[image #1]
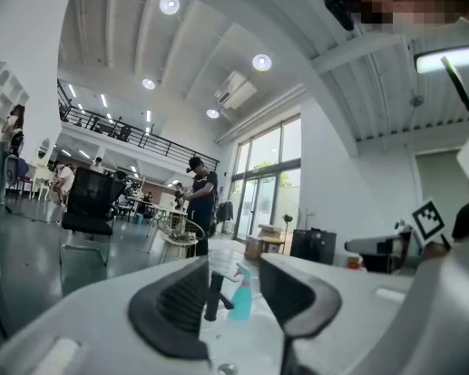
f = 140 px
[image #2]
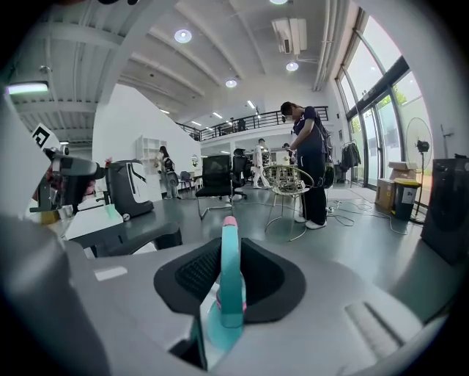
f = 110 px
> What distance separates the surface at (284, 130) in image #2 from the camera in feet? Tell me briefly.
Roughly 14.8 feet from the viewpoint.
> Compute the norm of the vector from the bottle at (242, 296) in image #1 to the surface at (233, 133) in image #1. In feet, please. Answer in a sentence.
It comes to 20.2 feet.
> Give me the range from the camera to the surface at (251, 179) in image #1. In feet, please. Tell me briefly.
Roughly 16.7 feet.
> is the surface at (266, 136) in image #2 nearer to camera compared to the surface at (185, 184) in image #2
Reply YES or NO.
NO
